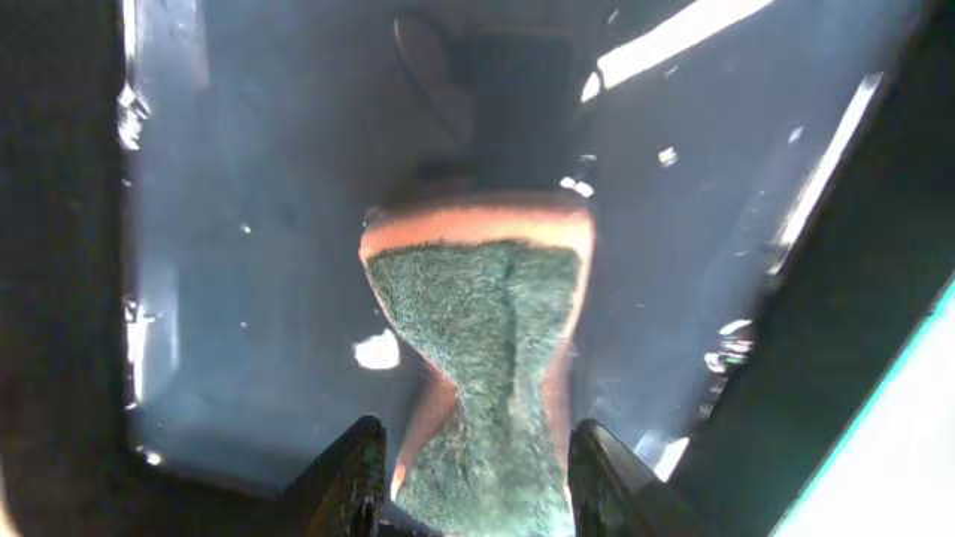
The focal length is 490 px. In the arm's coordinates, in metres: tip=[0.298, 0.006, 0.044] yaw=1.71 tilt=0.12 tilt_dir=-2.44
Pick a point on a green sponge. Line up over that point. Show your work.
Green sponge: at (475, 299)
Going straight down, the gripper lands at: (480, 388)
Error right in the picture ≈ -0.002 m
Error up in the picture ≈ 0.023 m
Picture right, in the arm's axes = (cos(yaw), sin(yaw)) = (cos(1.71), sin(1.71)) = (-0.139, 0.990)
Picture up, in the arm's axes = (-sin(yaw), cos(yaw)) = (-0.990, -0.139)
Move = error right · picture right + error up · picture up = -0.002 · (-0.139, 0.990) + 0.023 · (-0.990, -0.139) = (-0.022, -0.005) m
Target = tip + move = (0.298, 0.006) + (-0.022, -0.005) = (0.276, 0.001) m
Length of the move = √((-0.022)² + (-0.005)²) = 0.023 m
Lined up before the move (within 0.02 m)? 0.023 ≥ 0.02, so no
